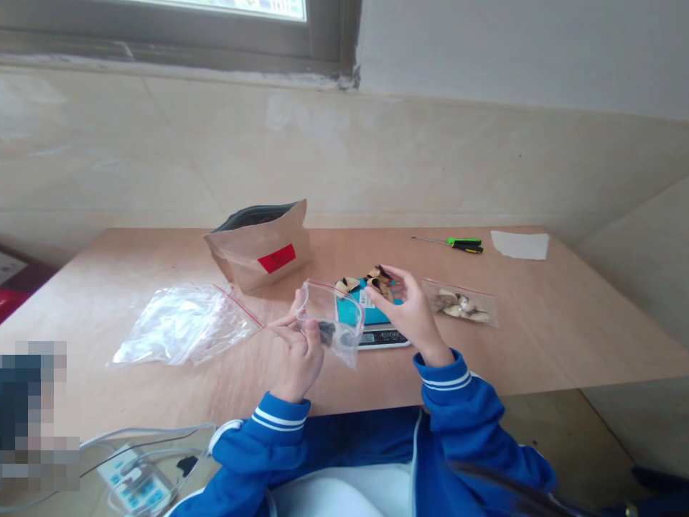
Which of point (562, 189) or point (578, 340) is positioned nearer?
point (578, 340)

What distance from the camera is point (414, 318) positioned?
0.263 metres

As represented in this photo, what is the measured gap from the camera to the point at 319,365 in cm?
28.8

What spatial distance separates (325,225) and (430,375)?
49.4 cm

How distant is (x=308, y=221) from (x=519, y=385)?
61.2cm

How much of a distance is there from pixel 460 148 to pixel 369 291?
17.44 inches

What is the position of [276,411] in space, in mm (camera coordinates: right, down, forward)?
(-75, 228, 262)

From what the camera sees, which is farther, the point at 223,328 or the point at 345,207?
the point at 345,207

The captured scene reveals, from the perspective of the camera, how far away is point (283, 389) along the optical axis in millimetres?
278

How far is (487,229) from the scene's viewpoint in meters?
0.674

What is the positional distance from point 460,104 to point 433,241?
0.376 metres

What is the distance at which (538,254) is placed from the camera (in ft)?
1.882

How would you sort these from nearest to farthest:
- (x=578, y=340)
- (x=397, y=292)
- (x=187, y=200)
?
1. (x=397, y=292)
2. (x=578, y=340)
3. (x=187, y=200)

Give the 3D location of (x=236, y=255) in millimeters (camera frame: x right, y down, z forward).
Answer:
(-164, -5, 365)

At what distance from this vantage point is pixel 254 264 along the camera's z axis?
39.7 centimetres

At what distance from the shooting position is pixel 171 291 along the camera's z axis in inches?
18.15

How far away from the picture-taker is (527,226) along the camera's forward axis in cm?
68.7

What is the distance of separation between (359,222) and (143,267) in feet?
1.693

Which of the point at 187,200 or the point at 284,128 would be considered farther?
the point at 187,200

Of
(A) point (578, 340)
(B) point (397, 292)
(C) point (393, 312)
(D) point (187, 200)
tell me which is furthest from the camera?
(D) point (187, 200)

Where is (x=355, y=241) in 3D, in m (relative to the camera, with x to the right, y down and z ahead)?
(0.032, -0.061, 0.618)

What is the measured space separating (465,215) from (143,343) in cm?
78.4

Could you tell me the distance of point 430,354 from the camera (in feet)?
0.807
